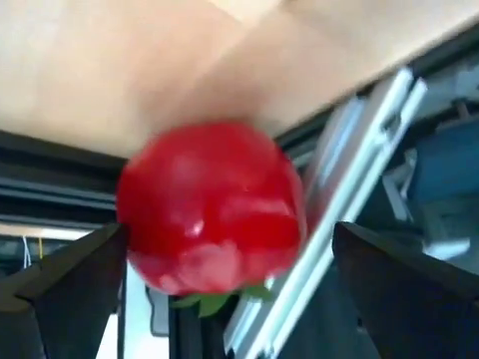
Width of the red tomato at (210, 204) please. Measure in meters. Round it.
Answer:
0.07 meters.
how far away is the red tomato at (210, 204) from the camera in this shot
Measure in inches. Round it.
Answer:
4 inches.
